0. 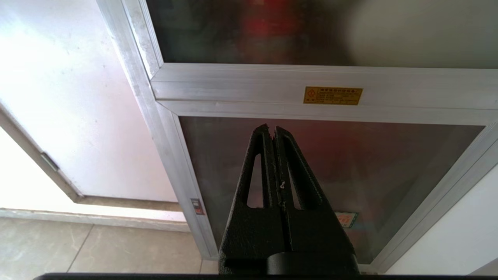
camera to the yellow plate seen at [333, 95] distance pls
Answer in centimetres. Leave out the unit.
39.4
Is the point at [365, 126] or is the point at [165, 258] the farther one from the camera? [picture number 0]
point at [165, 258]
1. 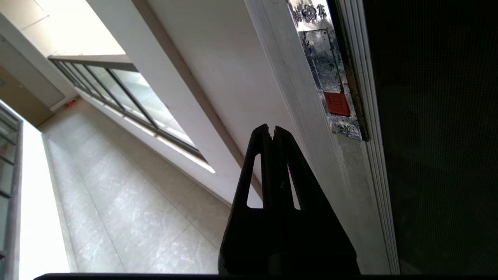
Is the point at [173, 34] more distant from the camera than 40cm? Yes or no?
Yes.
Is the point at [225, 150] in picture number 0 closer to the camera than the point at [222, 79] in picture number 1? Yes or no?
Yes.
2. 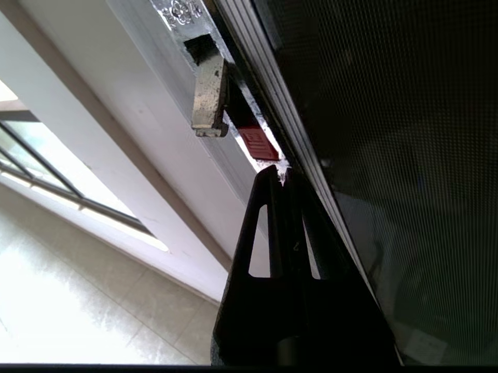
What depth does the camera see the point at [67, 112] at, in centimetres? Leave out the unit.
84.0
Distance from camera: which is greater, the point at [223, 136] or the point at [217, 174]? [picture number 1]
point at [217, 174]
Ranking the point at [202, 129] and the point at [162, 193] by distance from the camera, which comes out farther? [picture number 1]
point at [162, 193]
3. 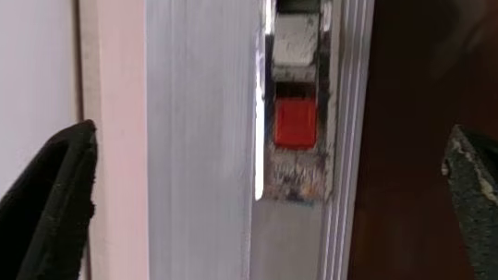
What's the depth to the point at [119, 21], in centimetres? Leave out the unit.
40.0
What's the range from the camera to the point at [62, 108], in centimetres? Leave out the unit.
43.9
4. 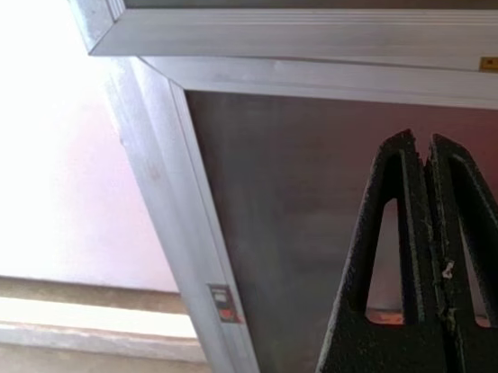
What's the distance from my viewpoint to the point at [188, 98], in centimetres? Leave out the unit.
48.5
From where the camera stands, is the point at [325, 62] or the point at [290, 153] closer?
point at [325, 62]
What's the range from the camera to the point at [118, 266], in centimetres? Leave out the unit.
114.3
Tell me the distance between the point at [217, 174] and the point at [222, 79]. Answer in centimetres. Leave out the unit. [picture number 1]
82.8
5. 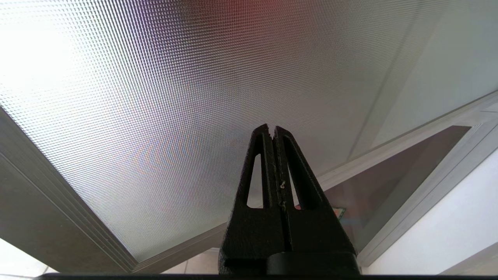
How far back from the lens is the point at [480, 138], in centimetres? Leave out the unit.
42.9
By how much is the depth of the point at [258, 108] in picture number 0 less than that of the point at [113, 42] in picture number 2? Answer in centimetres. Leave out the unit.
12.5
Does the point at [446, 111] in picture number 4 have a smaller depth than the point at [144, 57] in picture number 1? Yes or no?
Yes.
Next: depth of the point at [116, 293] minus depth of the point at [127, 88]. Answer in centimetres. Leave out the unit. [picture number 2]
154.8
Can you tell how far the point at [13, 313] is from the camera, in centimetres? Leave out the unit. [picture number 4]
130.5
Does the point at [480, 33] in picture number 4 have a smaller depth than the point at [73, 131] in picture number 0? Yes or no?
Yes.
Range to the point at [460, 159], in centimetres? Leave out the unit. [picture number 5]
47.2
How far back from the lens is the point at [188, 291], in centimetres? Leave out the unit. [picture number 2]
195.3
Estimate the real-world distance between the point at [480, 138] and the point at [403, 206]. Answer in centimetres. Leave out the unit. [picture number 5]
24.8
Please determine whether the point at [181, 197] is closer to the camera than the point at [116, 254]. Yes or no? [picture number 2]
Yes.
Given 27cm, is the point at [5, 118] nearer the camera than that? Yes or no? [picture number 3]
No.
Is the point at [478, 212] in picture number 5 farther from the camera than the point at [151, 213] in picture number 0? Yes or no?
No.
